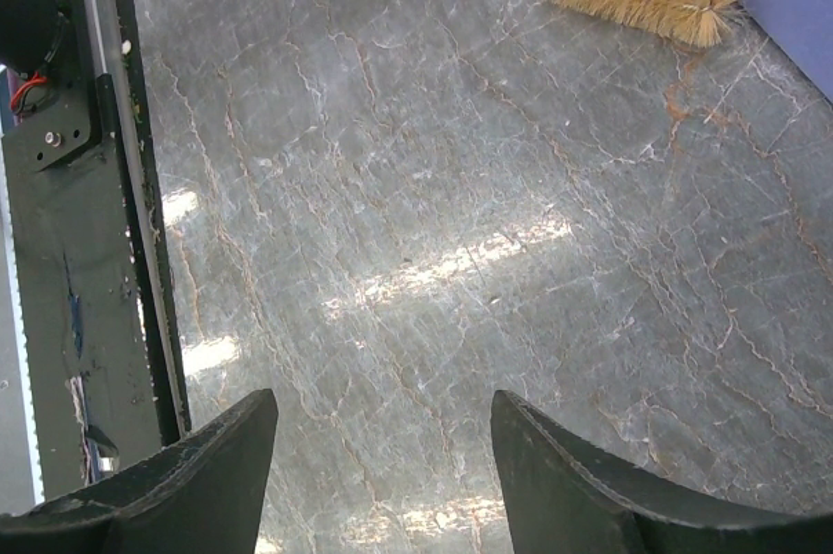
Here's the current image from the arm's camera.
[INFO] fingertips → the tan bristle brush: 20.0 cm
